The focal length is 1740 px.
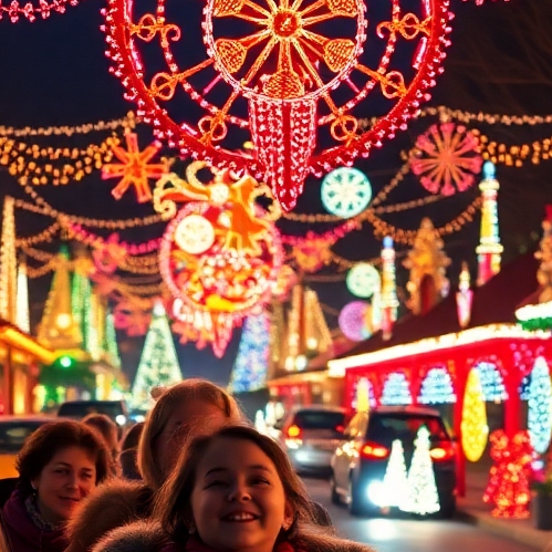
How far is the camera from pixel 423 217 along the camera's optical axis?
6547 cm

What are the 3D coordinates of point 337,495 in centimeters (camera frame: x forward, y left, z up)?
(3135, -112, -396)

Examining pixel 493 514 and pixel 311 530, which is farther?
pixel 493 514

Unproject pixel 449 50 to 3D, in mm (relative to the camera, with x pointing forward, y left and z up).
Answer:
(36706, -3610, 4686)

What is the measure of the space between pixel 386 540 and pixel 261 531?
61.7 ft

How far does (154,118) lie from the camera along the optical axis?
1459 centimetres

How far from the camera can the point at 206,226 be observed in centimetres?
3046

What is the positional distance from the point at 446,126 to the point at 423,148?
42.7 inches

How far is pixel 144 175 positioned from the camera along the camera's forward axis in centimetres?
3217

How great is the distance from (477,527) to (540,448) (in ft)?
12.1

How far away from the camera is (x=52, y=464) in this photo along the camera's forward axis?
6530 mm

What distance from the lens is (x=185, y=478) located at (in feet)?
13.3

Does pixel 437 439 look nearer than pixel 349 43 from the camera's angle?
No

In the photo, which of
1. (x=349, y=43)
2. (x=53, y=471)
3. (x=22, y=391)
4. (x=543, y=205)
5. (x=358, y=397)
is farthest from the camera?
(x=22, y=391)

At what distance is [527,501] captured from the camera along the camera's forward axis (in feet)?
88.2

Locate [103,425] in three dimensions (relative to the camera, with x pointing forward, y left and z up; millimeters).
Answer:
(8836, 881, -762)

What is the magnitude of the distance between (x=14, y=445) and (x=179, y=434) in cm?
1559

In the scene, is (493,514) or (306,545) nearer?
(306,545)

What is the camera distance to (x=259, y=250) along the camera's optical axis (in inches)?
1215

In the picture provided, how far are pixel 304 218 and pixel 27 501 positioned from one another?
1630 inches

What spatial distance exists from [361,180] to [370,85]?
1605cm

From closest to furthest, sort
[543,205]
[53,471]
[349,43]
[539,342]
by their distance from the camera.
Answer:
[53,471] → [349,43] → [539,342] → [543,205]

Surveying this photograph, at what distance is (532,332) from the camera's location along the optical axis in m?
30.2
